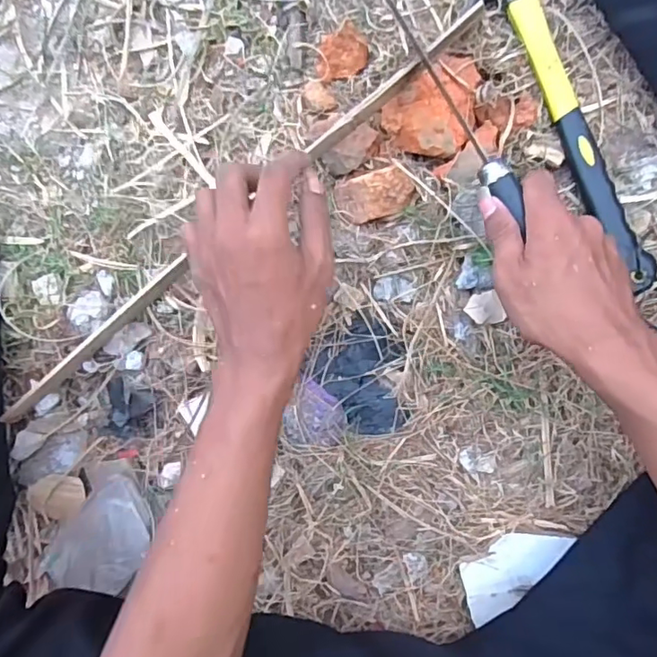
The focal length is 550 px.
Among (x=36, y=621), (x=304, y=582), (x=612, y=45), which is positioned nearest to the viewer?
(x=36, y=621)

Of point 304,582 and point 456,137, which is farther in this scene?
point 304,582

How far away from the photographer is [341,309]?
44.9 centimetres

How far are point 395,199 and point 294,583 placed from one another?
1.105ft

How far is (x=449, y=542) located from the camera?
0.431 m

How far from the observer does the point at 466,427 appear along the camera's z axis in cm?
43.2

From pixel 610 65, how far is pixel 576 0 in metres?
0.057

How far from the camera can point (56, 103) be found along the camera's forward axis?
19.44 inches

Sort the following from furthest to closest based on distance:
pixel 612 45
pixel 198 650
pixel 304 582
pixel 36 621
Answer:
pixel 304 582 → pixel 612 45 → pixel 36 621 → pixel 198 650

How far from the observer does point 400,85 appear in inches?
16.24

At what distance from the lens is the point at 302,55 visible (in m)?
0.458

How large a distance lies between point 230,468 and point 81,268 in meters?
0.259

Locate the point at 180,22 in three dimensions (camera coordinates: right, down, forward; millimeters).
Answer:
(-121, -251, 469)

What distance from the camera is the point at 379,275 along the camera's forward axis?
1.420ft

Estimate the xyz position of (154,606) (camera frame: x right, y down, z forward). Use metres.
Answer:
(-0.090, 0.146, 0.281)

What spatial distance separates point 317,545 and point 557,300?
0.968ft

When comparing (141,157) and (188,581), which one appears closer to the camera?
(188,581)

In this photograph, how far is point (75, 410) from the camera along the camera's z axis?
493 millimetres

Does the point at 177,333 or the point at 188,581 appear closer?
the point at 188,581

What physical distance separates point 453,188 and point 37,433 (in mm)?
416

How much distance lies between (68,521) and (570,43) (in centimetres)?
57.7

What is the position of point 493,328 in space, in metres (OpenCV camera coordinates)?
(0.129, 0.001, 0.420)

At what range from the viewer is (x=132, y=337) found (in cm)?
46.7
